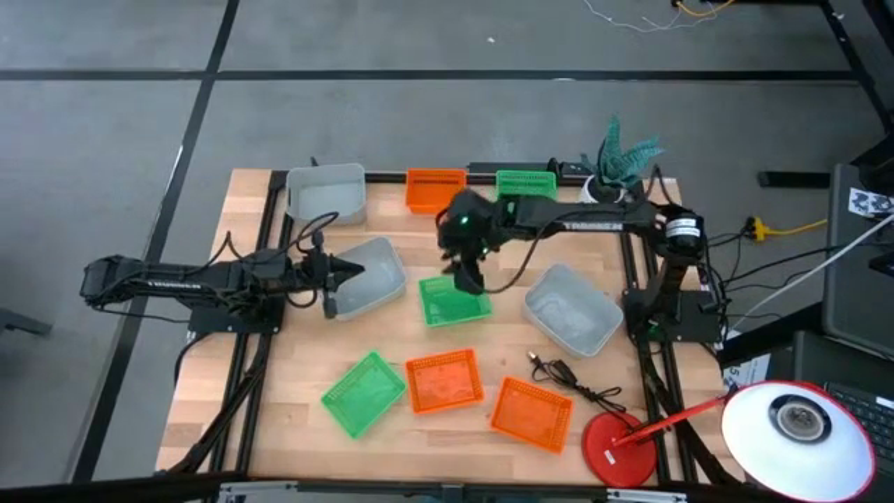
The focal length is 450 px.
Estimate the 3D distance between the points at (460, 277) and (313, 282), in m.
0.290
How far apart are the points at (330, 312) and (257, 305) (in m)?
0.172
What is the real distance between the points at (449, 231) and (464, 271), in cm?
8.2
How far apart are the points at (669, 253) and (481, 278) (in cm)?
33.4
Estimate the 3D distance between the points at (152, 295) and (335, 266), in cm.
35.8
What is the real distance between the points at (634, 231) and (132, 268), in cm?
87.4
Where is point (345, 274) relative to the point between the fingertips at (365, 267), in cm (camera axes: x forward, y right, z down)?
-3.1, -3.5, 1.3
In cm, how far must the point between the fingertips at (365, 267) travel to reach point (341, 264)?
5.3
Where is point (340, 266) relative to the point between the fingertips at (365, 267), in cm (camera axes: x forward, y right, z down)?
-3.1, -4.7, -0.4
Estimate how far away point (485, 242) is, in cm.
83.5
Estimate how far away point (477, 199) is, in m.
0.763
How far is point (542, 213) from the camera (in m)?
0.746
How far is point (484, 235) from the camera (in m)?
0.831
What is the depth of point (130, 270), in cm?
80.3
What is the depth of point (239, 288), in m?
0.846
